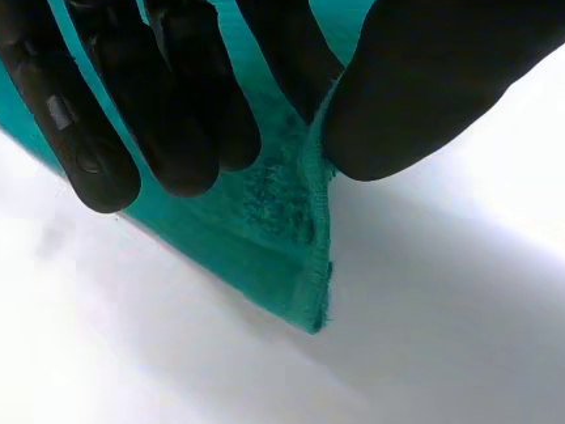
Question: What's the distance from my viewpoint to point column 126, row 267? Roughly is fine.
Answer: 10 inches.

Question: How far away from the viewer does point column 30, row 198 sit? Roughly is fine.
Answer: 11 inches.

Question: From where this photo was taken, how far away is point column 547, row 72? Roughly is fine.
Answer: 8 inches.

